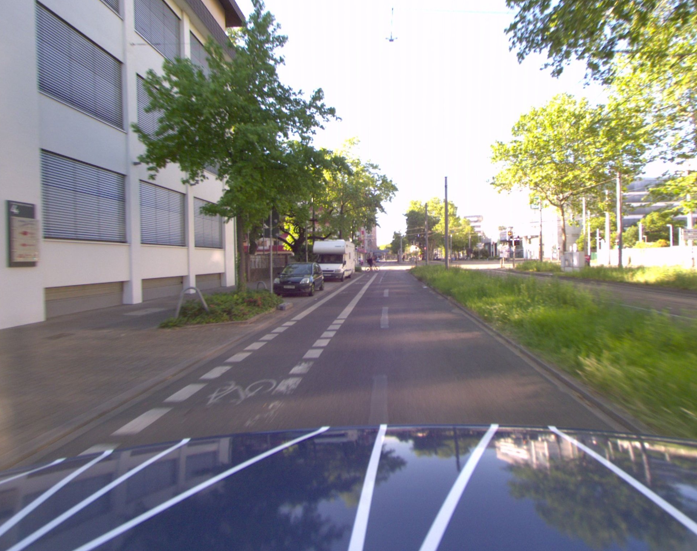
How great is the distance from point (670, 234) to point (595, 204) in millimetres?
74754

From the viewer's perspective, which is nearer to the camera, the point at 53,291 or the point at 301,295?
the point at 53,291

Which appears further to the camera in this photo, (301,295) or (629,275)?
(629,275)

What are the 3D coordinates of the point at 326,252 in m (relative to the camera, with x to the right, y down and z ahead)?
(-1.34, -1.61, 22.79)

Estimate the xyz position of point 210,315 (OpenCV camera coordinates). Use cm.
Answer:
(-331, 95, 855)

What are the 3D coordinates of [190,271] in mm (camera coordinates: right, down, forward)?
(-6659, -200, 15050)

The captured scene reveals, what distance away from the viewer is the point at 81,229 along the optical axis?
10.3 m

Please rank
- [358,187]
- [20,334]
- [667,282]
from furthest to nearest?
[358,187] → [667,282] → [20,334]

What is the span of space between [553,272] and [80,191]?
24.2 m

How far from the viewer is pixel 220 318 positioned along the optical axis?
346 inches

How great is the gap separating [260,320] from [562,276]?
19.6m

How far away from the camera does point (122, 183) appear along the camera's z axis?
38.1 ft

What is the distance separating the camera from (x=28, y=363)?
245 inches

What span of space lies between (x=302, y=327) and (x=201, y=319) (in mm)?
2384

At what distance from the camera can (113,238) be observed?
37.2ft

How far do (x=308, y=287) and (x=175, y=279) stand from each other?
17.7 feet

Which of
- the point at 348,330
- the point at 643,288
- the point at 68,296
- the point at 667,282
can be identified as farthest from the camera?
the point at 643,288

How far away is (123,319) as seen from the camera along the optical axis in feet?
32.7

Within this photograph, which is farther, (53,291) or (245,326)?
(53,291)

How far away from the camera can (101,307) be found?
1115cm

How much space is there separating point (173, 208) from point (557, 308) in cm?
1428

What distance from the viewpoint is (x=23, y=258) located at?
8589mm

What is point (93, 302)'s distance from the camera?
10.9 m
